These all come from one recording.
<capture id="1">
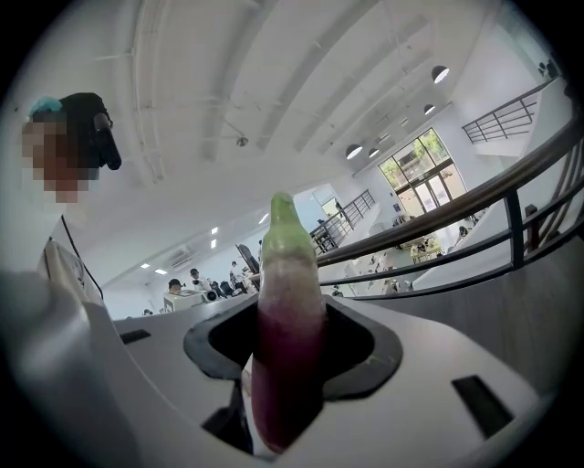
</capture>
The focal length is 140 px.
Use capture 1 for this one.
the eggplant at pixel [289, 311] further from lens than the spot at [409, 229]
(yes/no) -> no
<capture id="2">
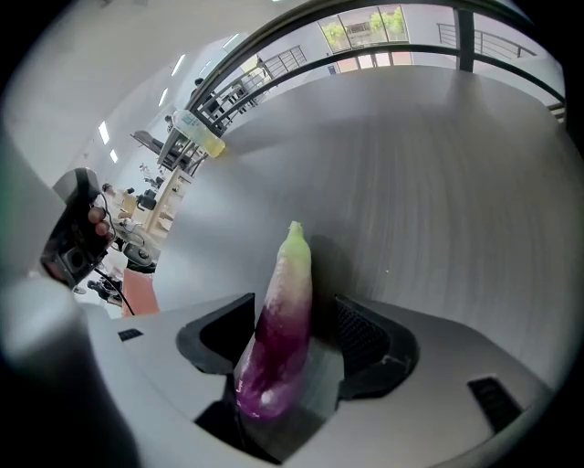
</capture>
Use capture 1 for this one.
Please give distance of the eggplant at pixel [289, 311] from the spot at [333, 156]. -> 20 feet
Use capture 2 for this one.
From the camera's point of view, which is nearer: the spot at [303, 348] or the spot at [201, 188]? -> the spot at [303, 348]
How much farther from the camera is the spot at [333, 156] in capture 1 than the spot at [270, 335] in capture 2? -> 17 feet
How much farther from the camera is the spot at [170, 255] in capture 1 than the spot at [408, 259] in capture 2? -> 14 feet
